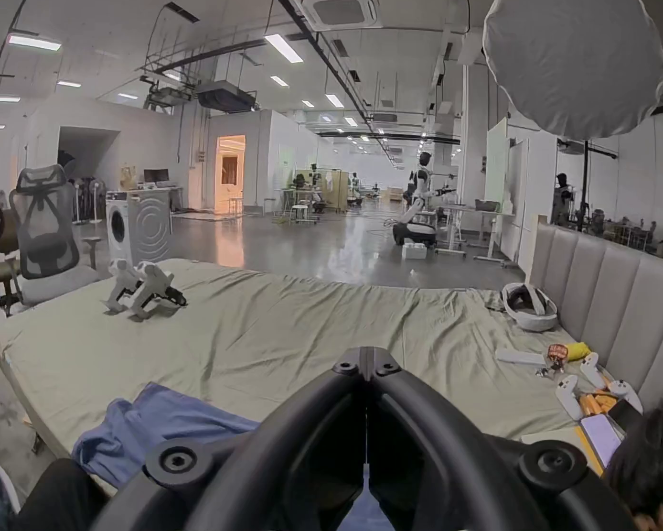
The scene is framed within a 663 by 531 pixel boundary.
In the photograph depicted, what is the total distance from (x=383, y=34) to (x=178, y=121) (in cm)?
629.7

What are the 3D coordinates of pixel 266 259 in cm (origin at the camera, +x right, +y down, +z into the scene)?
(-85.4, -7.2, 350.5)

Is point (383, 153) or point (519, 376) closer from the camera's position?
point (519, 376)

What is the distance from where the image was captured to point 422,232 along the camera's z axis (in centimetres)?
402.3

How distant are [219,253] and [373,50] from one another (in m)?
6.874

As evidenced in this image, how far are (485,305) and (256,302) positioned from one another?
89.8 cm

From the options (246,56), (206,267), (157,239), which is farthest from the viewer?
(246,56)

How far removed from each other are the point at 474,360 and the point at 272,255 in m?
3.261

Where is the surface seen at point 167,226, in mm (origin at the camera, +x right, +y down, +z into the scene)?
(-1860, -389, 2724)

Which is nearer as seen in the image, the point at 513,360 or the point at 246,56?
the point at 513,360

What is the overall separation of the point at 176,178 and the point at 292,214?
4.025 meters

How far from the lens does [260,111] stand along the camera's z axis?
6834 millimetres

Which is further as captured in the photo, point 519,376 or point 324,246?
point 324,246

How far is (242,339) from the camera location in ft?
2.467

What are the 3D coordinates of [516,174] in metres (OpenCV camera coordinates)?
(2.683, -1.293, 3.180)

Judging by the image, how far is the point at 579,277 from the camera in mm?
648

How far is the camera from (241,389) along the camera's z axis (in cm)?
55.6

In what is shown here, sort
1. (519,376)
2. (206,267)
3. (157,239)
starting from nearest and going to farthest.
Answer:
1. (519,376)
2. (206,267)
3. (157,239)

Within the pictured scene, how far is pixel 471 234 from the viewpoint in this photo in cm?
522.0

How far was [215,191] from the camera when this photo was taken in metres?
7.397

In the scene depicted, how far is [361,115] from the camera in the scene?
23.805ft

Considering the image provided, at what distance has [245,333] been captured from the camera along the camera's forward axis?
0.786 meters

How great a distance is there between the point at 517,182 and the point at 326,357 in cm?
385.7
